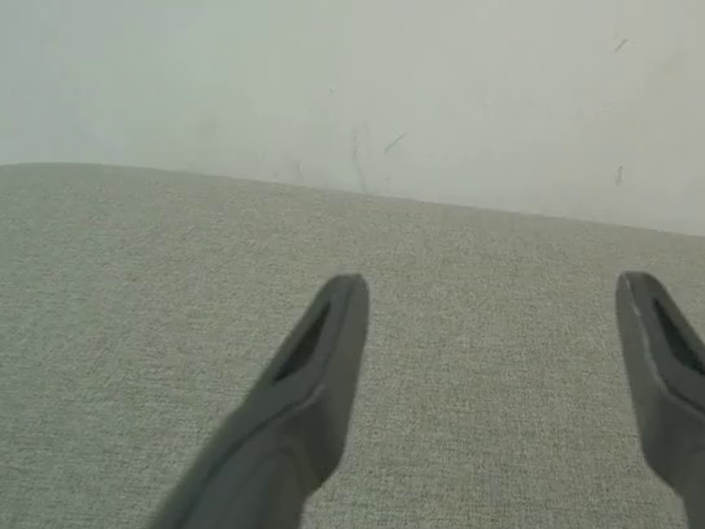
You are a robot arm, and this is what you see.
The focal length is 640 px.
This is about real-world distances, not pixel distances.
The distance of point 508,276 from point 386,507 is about 17.9 cm.
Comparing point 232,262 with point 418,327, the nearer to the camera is point 418,327.
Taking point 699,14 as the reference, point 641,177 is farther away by 9.5 cm.
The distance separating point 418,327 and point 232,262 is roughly 12.5 cm.
